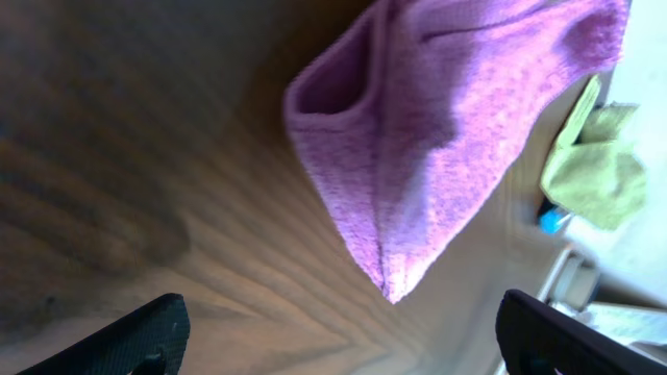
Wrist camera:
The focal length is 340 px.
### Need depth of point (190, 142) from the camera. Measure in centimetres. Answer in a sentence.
Relative to the camera, point (190, 142) sits at a depth of 10.1 cm.

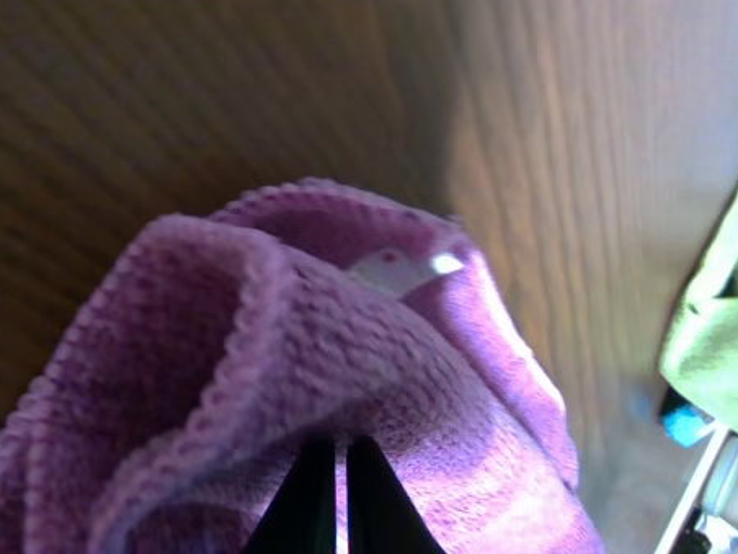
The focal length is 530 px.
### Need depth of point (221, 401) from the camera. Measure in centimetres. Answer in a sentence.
Relative to the camera, point (221, 401) sits at a depth of 7.4 cm.

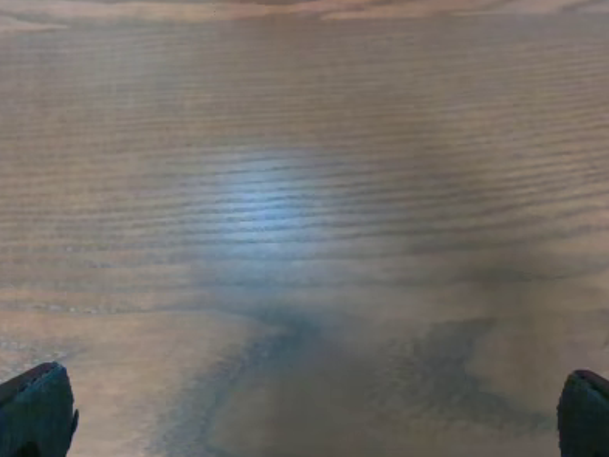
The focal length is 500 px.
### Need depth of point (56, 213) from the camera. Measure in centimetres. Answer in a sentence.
Relative to the camera, point (56, 213) sits at a depth of 21.6 cm.

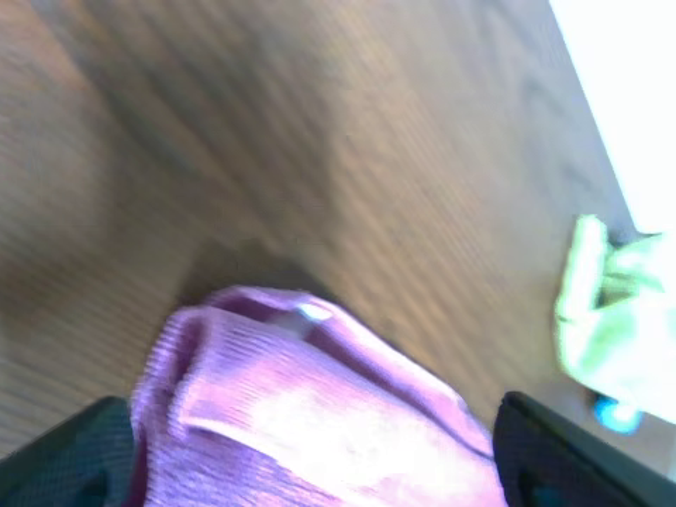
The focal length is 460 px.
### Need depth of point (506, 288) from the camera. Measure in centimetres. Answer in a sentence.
Relative to the camera, point (506, 288) sits at a depth of 36.8 cm.

